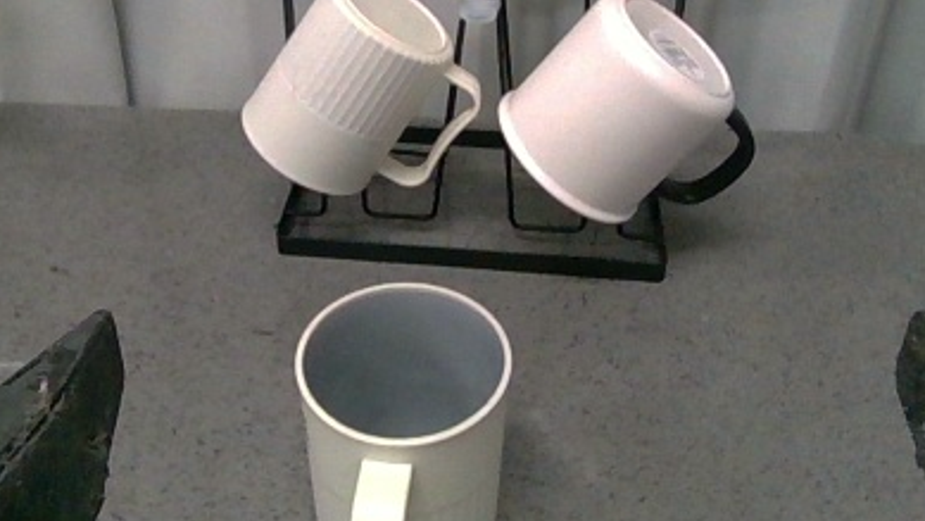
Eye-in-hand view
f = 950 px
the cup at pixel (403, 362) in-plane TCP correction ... left by 1.3 centimeters, then down by 22.7 centimeters
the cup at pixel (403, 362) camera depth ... 41.3 centimeters
